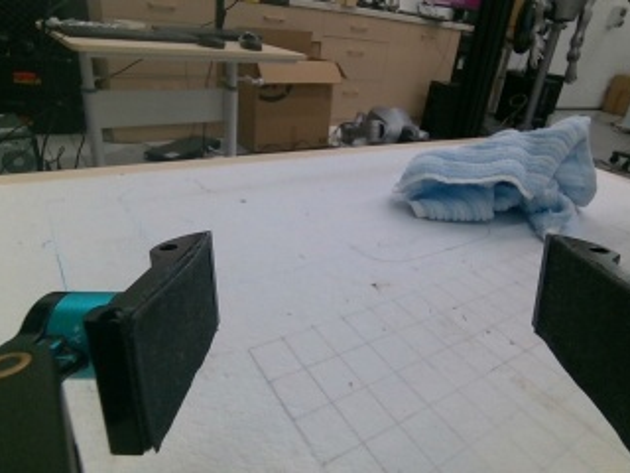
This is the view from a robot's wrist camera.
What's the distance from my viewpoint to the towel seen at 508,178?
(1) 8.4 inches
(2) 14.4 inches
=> 2
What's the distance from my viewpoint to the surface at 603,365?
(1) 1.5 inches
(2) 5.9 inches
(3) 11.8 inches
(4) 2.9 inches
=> 4
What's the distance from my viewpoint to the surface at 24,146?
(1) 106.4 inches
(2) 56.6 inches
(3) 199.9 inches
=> 2
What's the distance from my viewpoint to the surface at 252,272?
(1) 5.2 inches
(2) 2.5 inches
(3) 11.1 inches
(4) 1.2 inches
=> 3
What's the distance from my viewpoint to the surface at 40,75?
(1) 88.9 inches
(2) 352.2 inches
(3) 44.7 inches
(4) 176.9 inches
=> 1
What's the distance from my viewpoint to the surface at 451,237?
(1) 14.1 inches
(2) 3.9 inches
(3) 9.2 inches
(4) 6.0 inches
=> 1
